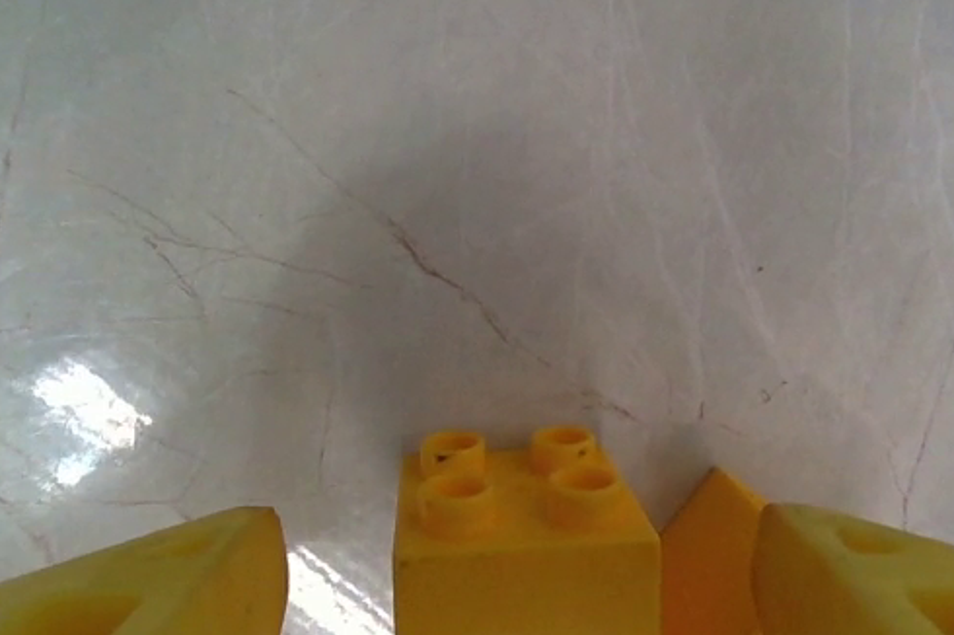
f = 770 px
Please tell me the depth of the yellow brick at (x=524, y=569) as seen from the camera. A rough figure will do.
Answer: approx. 3 inches
